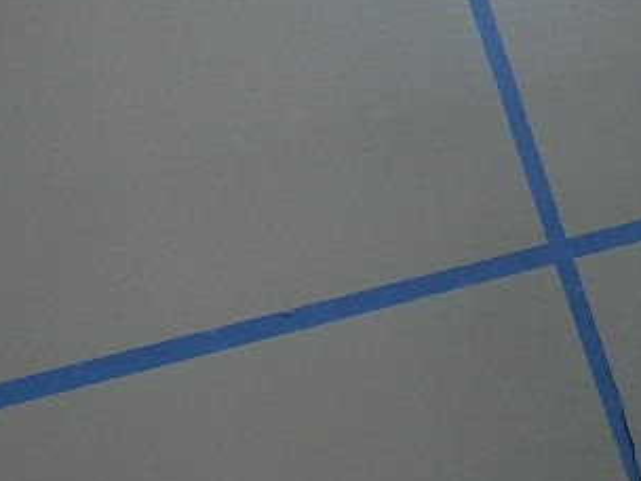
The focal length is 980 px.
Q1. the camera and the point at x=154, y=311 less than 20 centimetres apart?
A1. nope

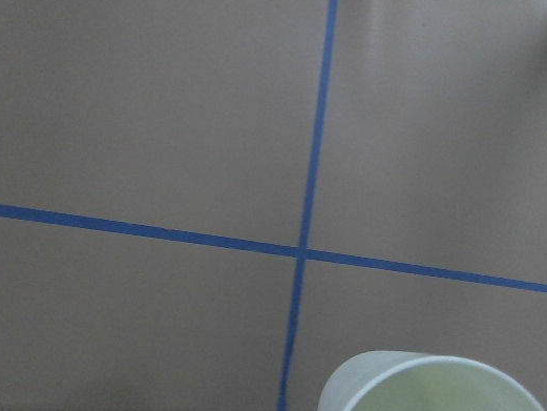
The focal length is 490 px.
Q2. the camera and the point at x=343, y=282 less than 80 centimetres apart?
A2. yep

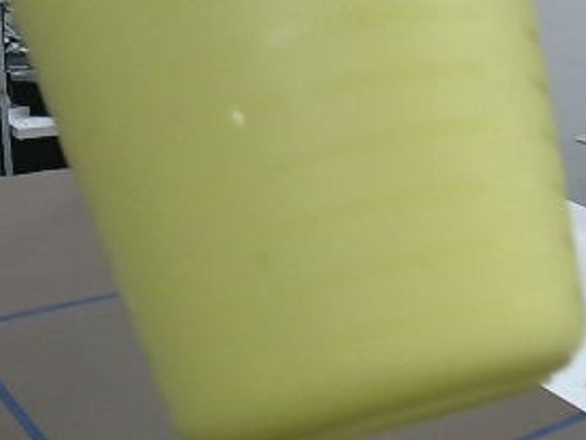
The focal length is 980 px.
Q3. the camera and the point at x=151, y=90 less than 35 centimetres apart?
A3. yep

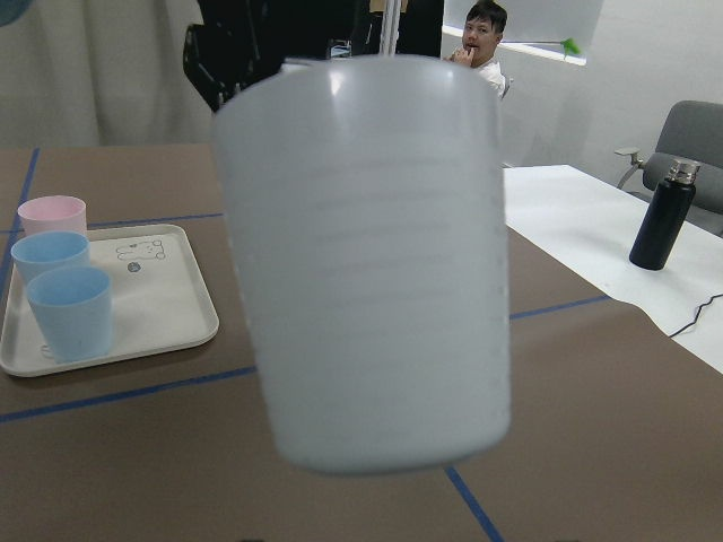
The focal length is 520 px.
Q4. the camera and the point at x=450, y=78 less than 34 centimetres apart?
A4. yep

